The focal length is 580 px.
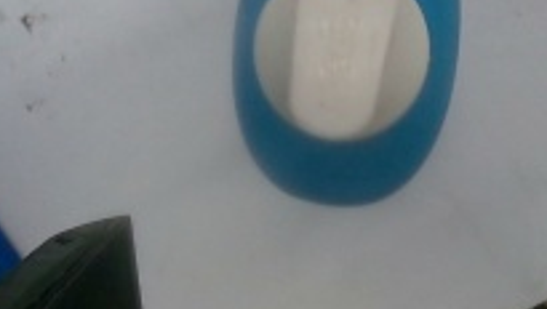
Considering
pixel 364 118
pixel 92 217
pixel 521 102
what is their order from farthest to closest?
pixel 92 217, pixel 521 102, pixel 364 118

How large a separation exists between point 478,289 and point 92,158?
0.224 m

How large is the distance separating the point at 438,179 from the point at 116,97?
0.178 m

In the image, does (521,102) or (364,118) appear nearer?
(364,118)

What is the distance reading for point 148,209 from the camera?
324 millimetres

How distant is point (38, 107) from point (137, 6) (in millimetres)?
76

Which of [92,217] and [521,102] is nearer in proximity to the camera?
[521,102]

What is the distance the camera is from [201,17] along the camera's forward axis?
31.3 cm

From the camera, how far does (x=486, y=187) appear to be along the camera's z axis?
0.304 m

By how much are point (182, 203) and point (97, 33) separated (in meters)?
0.099

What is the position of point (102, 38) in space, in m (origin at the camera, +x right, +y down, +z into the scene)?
(-0.088, -0.060, 0.319)

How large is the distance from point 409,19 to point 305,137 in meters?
0.030

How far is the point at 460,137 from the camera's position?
0.302 metres

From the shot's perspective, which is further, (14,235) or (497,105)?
(14,235)

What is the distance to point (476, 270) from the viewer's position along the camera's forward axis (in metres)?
0.308

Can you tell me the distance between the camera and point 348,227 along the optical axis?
313 mm

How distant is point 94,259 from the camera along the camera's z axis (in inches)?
3.46

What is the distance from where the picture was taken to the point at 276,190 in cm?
31.6

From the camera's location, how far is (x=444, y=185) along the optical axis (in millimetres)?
306

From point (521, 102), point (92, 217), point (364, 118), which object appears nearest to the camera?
point (364, 118)

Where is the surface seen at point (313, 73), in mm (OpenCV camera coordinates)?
(7, -14, 106)

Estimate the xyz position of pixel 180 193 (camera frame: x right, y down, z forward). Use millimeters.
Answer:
(-50, 22, 322)

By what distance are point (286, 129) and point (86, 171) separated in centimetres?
23.5
